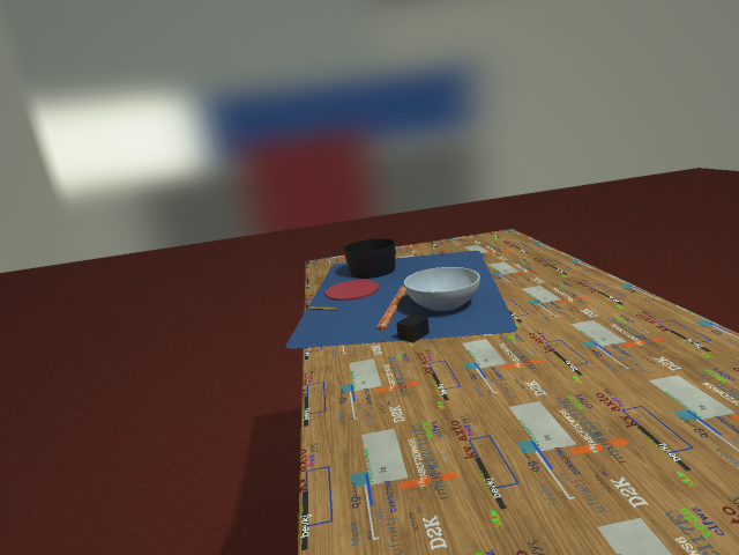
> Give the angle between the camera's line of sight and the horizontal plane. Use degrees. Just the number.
18
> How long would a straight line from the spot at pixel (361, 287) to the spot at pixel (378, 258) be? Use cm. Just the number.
7.8
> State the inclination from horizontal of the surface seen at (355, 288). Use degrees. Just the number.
0
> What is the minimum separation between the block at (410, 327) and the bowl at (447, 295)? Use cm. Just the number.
4.1
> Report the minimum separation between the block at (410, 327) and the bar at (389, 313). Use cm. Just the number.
3.6
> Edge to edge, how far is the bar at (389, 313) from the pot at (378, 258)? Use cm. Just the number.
9.5
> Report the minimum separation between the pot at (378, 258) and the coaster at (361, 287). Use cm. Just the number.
1.7
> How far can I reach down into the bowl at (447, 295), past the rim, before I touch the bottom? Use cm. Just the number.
4.1
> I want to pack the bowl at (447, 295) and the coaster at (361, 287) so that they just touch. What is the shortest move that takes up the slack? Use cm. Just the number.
9.5
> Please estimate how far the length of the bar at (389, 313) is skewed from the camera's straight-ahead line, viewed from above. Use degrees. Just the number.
18
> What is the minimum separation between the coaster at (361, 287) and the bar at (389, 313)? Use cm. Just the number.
4.6
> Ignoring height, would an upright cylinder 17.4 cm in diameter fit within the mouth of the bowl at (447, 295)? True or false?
false
